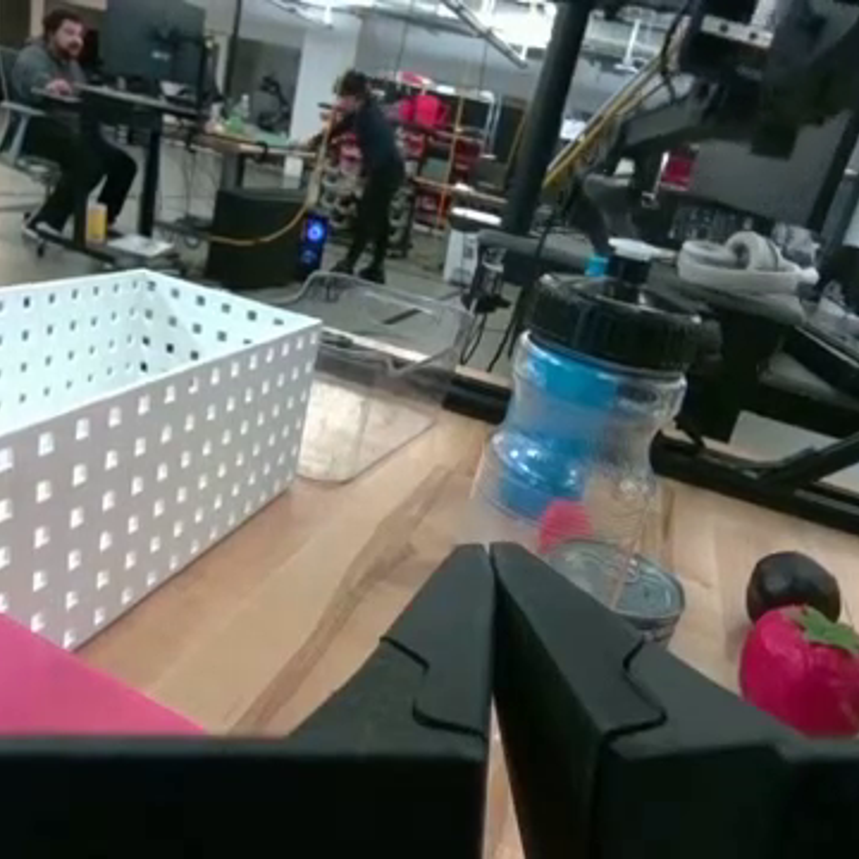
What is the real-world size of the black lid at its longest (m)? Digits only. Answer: 0.064
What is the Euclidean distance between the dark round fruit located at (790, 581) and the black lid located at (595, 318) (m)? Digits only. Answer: 0.292
